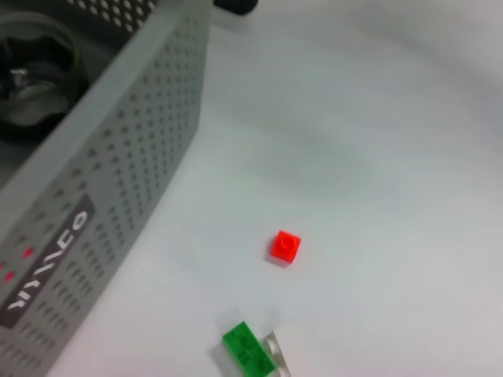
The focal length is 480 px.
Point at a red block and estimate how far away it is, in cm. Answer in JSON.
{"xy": [284, 246], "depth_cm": 30.5}
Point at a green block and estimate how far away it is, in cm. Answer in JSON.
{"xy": [249, 347], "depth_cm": 27.4}
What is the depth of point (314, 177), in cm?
34.3
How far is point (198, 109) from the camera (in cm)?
31.5
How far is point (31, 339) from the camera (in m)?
0.210
